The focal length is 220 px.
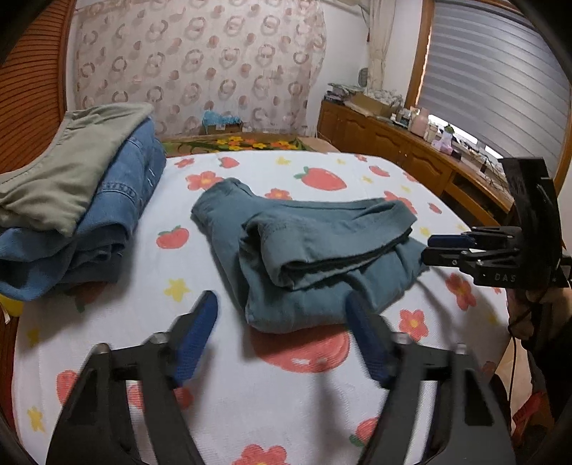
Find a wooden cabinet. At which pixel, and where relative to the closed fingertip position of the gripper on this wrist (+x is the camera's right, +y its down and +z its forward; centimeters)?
(411,157), offset (84.8, -57.1, 104.5)

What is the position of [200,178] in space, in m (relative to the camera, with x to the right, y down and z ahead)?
(-0.106, -0.082, 0.270)

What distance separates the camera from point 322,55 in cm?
143.4

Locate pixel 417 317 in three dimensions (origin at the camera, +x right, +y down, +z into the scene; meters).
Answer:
(0.121, 0.067, 0.161)

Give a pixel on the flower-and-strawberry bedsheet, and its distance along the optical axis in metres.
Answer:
[286,411], 0.100 metres

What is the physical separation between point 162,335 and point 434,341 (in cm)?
19.8

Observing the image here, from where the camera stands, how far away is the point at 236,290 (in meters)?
0.149

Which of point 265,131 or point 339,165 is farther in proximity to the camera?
point 265,131

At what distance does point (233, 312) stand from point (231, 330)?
14 millimetres

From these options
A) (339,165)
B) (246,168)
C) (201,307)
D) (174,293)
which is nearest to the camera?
(201,307)

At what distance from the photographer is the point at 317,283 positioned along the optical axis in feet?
0.439

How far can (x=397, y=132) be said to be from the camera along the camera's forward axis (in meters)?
1.219

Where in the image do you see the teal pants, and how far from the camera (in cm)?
(307, 247), 13.1 cm

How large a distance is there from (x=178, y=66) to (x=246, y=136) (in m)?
0.916

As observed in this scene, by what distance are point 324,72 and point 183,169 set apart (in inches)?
79.07

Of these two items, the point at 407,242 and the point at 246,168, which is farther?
the point at 246,168

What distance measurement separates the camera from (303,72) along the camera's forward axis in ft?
4.964

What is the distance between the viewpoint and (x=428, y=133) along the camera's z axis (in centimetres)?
119.2

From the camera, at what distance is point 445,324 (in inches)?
6.08

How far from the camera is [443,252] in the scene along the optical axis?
6.84 inches
